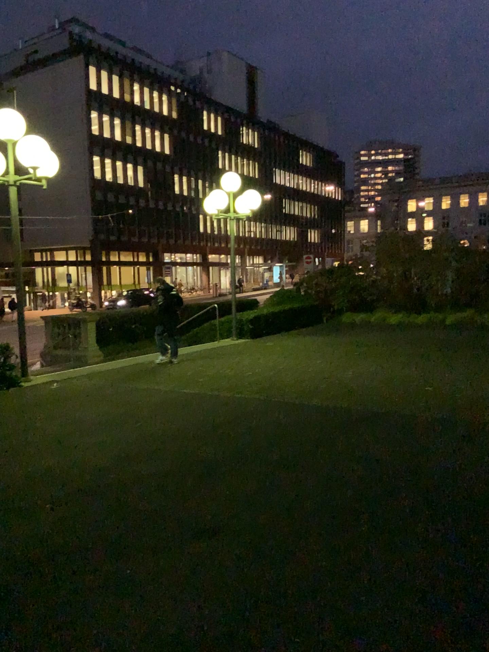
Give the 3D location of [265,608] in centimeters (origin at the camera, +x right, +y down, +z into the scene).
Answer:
(10, 139, 259)

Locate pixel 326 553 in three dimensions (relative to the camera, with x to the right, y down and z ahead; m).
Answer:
(0.47, 1.34, 3.11)

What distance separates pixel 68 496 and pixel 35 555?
34.2 inches

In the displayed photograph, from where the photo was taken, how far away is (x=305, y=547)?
3166mm

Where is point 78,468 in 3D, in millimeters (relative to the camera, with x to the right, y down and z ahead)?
(-1396, 1271, 4586)

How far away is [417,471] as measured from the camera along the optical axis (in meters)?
4.30

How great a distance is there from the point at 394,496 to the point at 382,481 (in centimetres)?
28

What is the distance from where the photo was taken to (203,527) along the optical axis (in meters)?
3.45

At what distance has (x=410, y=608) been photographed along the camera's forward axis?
256 cm

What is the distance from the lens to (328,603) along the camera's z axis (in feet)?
8.61

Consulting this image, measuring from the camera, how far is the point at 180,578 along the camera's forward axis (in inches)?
113

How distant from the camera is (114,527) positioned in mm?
3482

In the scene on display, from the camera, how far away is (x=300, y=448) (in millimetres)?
4902

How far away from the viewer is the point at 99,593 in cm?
276
